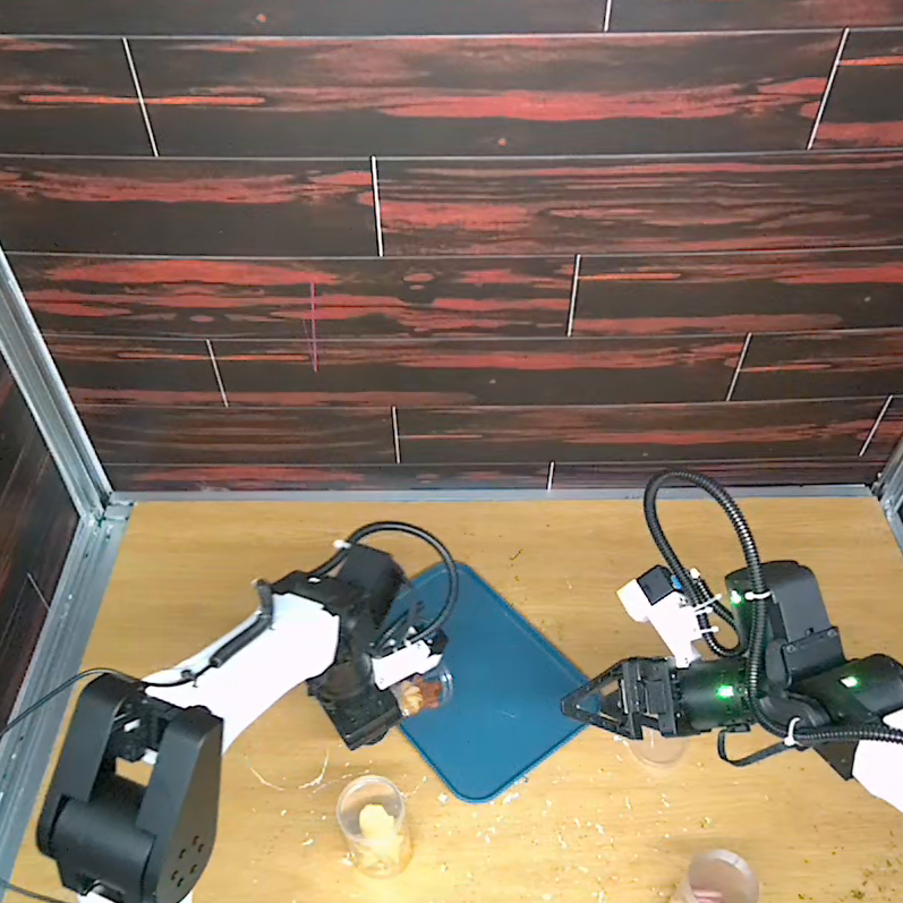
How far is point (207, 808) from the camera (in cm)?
51.9
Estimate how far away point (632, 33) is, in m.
0.78
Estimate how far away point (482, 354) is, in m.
1.05
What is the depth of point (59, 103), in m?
0.82
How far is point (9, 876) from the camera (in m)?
0.88
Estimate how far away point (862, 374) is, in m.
1.09
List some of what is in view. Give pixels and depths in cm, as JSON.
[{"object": "clear jar with yellow cookies", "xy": [373, 812], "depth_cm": 86.2}]
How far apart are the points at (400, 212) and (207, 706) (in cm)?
62.1
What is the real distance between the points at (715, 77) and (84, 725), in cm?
80.5
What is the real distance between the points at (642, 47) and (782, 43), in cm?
13.2
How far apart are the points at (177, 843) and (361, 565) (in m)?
0.34
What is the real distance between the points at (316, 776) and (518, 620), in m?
0.32
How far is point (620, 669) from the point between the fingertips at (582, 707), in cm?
9.9
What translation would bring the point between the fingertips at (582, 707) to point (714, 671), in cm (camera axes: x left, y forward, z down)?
-9.5, -8.3, -4.3
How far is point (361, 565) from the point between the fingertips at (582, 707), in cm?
24.5
